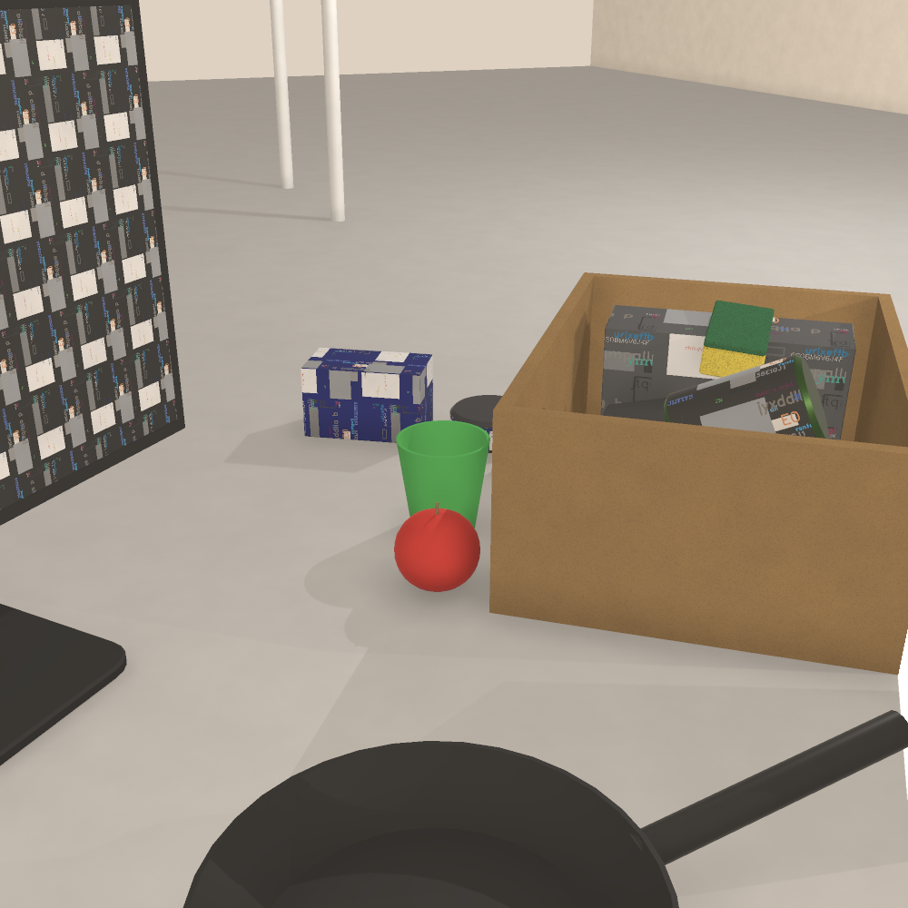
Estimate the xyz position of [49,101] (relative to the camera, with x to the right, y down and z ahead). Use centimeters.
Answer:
(-26.8, -23.3, 71.5)

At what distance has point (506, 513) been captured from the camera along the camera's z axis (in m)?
0.803

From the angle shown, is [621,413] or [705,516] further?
[621,413]

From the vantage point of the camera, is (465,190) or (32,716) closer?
(32,716)

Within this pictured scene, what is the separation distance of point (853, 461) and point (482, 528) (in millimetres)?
354

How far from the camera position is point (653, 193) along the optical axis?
2.410 metres

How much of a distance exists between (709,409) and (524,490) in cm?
16.1

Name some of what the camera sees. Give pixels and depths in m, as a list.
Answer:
- sponge [735, 339]: 0.977 m
- box [365, 393]: 1.125 m

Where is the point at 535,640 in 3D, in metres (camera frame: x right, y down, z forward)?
(0.061, 0.140, 0.808)

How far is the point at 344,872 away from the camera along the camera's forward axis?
0.595m

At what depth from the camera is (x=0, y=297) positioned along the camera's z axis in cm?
70.9

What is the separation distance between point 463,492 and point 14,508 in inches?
14.15

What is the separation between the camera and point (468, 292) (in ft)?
5.487

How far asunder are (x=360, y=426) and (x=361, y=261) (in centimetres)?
77.5

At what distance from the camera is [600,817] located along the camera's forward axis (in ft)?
1.928

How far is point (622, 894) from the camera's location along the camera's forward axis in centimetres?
56.0

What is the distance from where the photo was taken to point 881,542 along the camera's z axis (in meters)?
0.733

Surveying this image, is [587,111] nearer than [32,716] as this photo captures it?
No
